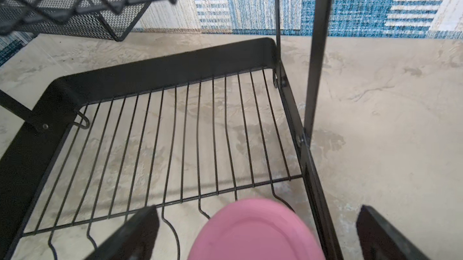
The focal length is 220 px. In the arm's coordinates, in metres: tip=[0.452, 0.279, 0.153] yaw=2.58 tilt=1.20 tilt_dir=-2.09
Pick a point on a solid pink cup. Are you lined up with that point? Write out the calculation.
Solid pink cup: pixel (255, 249)
Spot straight below the gripper: (255, 224)
Offset right in the image ≈ -0.001 m
Offset up in the image ≈ -0.009 m
Image right, in the arm's axes = (cos(yaw), sin(yaw)) = (cos(2.58), sin(2.58)) = (-0.846, 0.533)
Image up, in the arm's axes = (-sin(yaw), cos(yaw)) = (-0.533, -0.846)
Move = offset right * image right + offset up * image up = -0.001 * (-0.846, 0.533) + (-0.009) * (-0.533, -0.846) = (0.006, 0.007) m
Goal = tip + move = (0.452, 0.279) + (0.006, 0.007) = (0.458, 0.286) m
Distance to move = sqrt(0.006^2 + 0.007^2) = 0.009 m
Lined up (within 0.02 m)? 0.009 < 0.02, so yes
